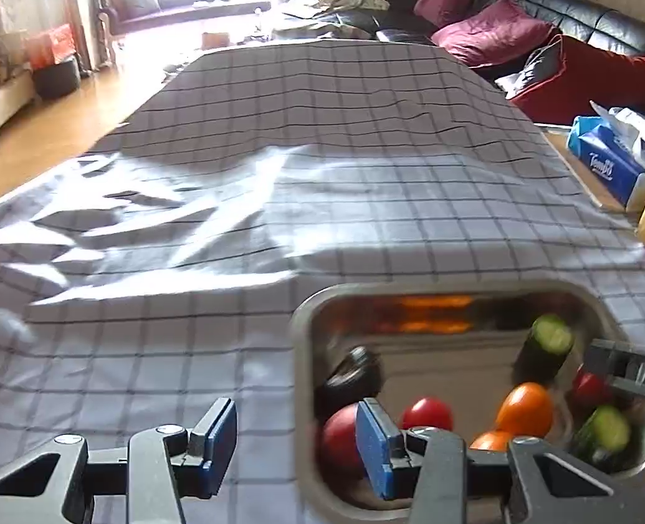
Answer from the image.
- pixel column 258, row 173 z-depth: 20.3 inches
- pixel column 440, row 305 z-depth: 13.4 inches
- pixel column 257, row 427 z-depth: 11.3 inches
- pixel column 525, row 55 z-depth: 76.4 inches
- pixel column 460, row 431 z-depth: 11.2 inches
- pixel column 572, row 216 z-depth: 18.4 inches
